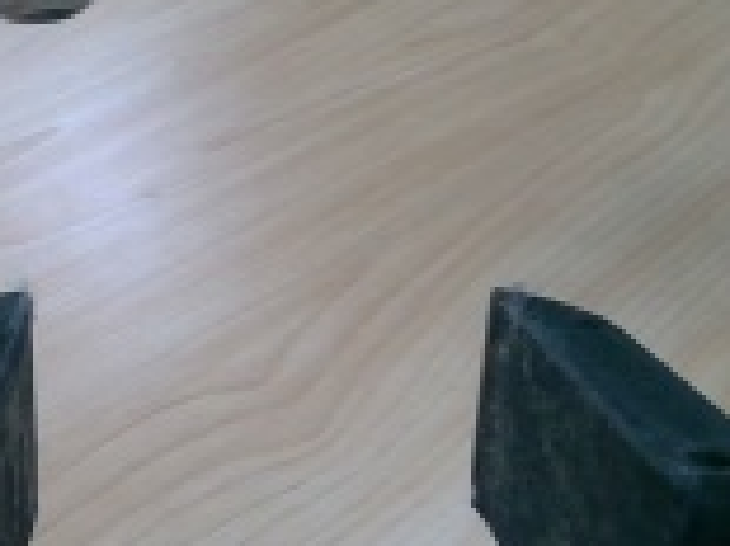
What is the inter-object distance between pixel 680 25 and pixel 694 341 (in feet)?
0.69

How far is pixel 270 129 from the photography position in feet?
1.34

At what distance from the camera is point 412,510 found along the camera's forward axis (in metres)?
0.27

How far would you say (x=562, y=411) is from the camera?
0.298 ft

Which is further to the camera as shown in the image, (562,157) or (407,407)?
(562,157)

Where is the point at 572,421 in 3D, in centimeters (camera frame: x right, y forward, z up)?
(1.6, 8.9, -1.2)

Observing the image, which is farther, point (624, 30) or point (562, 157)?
point (624, 30)

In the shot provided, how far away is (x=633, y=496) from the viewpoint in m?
0.08

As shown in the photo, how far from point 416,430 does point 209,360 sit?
2.55 inches

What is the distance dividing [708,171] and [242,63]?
0.19 meters

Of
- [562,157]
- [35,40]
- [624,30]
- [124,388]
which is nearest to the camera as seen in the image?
[124,388]

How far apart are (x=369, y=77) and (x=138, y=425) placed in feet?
0.70

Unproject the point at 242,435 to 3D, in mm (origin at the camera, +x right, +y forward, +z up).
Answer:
(-35, 286, -46)

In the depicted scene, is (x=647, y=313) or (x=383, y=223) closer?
(x=647, y=313)

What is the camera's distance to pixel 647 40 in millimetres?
483

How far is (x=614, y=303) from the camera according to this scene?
1.127ft

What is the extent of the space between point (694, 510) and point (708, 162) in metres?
0.35

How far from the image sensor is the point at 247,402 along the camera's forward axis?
0.30m

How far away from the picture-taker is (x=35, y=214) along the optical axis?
35.7cm

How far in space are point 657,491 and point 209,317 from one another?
0.837 feet

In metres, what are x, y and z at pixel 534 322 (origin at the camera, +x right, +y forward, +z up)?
(0.015, 0.098, -0.005)

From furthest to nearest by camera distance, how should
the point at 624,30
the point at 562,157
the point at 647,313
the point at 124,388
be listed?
the point at 624,30 → the point at 562,157 → the point at 647,313 → the point at 124,388

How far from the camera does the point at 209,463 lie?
0.28 meters
